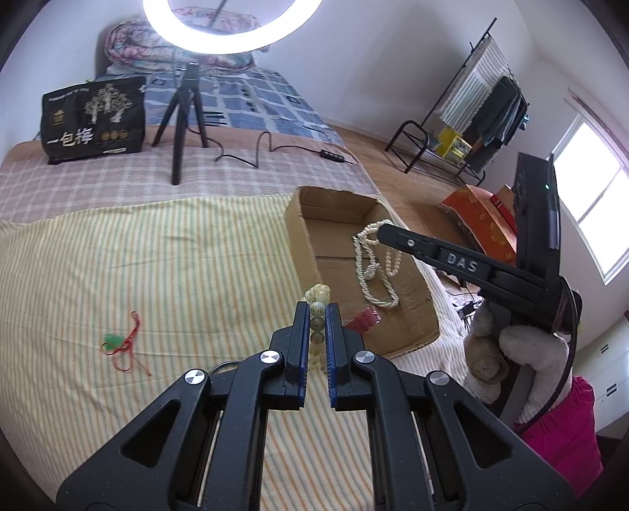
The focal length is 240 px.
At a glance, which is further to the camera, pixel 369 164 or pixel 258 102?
pixel 369 164

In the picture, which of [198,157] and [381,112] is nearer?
[198,157]

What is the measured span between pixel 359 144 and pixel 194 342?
1834 mm

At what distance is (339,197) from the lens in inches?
15.46

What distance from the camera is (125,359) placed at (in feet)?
0.55

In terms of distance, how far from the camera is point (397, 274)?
37.7 centimetres

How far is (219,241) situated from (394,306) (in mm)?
275

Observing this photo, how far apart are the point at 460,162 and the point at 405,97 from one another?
865 millimetres

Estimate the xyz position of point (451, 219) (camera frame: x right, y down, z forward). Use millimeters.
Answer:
(1014, -210, 1603)

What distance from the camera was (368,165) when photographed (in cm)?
154.2

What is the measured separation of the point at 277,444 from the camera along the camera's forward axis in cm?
18.3

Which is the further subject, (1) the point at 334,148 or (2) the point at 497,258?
(2) the point at 497,258

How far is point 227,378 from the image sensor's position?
6.9 cm

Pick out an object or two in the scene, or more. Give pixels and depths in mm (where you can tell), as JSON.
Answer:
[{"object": "pale green bead bracelet", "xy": [317, 299]}, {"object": "cardboard box", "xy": [293, 224], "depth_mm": 337}]

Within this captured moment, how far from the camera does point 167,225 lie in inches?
11.18

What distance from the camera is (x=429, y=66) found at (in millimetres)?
1469

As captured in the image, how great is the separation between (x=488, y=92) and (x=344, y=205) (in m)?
2.21

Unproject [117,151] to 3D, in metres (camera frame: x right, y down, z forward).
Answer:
(-0.364, -0.178, 0.307)
